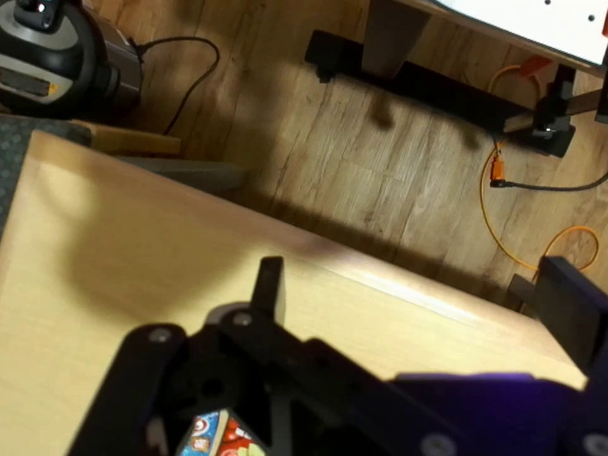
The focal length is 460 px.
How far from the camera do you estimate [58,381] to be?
50.4cm

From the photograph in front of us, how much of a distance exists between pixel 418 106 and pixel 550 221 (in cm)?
46.2

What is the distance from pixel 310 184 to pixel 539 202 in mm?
603

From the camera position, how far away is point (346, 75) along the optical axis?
118.0 cm

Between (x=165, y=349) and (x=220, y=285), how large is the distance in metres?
0.376

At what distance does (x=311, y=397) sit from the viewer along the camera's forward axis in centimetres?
8.4

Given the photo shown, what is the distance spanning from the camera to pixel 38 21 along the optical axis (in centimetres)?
96.4

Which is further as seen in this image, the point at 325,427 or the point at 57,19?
the point at 57,19

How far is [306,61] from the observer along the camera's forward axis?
1.103 m

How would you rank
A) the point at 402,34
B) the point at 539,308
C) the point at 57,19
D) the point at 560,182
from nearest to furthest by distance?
the point at 539,308 → the point at 402,34 → the point at 57,19 → the point at 560,182

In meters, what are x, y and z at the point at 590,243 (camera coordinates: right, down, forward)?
(0.754, 0.041, 1.188)

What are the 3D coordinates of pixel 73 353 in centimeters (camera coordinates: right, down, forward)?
(-24.1, 13.1, 49.8)

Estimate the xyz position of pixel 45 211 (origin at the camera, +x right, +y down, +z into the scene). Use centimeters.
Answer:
(-25.8, -1.7, 48.0)

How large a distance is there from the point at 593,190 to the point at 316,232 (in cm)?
72.8

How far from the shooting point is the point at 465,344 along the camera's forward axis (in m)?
0.461

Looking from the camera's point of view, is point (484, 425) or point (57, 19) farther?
point (57, 19)

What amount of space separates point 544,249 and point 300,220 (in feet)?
2.131

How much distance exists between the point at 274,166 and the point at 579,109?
866mm

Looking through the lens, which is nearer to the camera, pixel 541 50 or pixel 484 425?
pixel 484 425

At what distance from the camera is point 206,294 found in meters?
0.477

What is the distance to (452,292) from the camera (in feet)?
1.526

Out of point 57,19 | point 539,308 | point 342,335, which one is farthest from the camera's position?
point 57,19

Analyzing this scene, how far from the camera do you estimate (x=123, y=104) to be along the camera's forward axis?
1127 millimetres
